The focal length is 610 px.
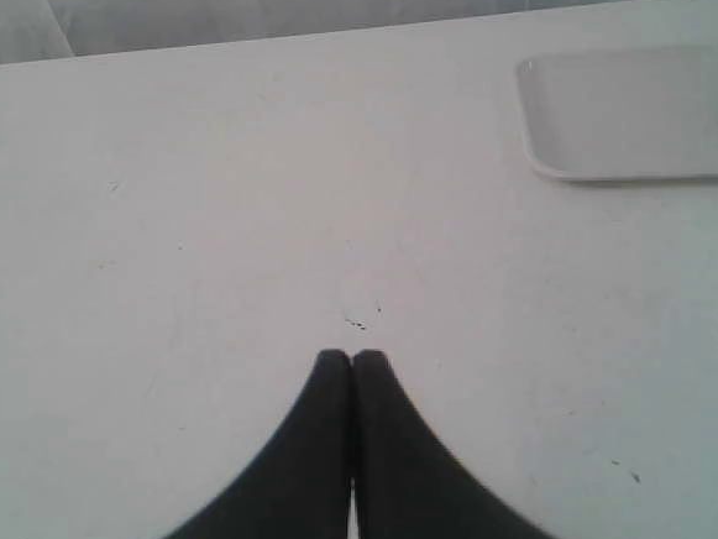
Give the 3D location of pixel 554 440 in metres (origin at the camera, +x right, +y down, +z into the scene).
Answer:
(0.083, 0.073, 0.270)

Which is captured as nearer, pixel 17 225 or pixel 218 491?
pixel 218 491

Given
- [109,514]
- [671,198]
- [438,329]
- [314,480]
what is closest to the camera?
[314,480]

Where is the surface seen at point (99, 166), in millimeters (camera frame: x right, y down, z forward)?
(-219, -87, 506)

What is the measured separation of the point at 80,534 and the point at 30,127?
456mm

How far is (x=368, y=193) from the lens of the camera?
1.413 ft

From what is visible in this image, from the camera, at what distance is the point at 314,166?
0.469m

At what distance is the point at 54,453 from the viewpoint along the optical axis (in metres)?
0.293

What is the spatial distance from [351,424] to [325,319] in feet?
0.810

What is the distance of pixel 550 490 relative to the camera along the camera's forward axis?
0.254m

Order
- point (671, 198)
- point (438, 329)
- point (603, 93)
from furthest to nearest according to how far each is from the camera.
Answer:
point (603, 93) → point (671, 198) → point (438, 329)

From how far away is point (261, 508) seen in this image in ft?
0.227

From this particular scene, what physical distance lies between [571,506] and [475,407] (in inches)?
2.21

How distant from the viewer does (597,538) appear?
9.37 inches

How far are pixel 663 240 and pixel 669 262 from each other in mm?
20

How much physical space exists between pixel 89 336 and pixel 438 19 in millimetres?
577

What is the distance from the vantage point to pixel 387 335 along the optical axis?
12.81 inches

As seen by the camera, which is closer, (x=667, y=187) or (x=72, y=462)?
(x=72, y=462)

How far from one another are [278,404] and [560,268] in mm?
175

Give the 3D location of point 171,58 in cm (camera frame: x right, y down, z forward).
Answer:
(-21.9, -24.6, 69.4)

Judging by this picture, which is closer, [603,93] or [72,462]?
[72,462]

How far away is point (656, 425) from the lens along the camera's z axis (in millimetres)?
270

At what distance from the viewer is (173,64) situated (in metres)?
0.678
